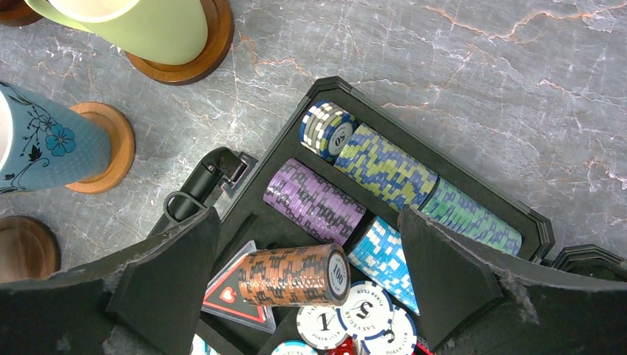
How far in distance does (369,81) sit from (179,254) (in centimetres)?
24.1

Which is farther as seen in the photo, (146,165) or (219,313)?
(146,165)

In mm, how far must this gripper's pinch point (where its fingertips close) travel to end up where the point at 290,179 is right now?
81

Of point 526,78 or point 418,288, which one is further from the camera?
point 526,78

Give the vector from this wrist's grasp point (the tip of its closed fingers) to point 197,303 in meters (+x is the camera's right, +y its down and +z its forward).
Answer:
(-0.041, 0.030, -0.030)

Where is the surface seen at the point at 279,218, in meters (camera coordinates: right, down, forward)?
(-0.025, 0.030, 0.243)

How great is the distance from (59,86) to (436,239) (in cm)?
38.6

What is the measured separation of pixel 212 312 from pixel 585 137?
34.5 centimetres

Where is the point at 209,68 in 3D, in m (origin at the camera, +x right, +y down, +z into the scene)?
(-0.096, -0.103, 0.298)

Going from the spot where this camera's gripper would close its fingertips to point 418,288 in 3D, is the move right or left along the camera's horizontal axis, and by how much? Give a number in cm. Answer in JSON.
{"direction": "right", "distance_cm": 4.3}

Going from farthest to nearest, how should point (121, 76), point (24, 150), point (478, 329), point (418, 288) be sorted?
point (121, 76)
point (24, 150)
point (418, 288)
point (478, 329)

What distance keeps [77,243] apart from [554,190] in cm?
44.7

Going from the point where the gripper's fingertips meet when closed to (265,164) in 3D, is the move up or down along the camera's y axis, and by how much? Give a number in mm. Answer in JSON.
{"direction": "up", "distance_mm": 28}

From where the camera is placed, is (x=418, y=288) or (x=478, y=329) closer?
(x=478, y=329)

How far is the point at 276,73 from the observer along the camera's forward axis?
30.1 cm

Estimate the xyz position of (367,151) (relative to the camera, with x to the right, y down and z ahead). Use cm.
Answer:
(3.8, -1.9, 22.3)

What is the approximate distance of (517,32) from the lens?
28.2 cm

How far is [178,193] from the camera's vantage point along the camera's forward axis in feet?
0.907

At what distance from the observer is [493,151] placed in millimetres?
280

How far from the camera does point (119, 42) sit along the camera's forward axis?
9.00 inches

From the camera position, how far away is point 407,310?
232 millimetres

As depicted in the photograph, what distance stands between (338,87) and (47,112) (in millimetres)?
213

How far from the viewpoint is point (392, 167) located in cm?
22.1

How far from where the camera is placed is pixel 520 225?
9.01 inches

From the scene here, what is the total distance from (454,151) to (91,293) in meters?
0.282

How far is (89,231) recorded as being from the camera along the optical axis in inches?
12.33

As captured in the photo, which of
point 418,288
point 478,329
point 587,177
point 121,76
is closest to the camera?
point 478,329
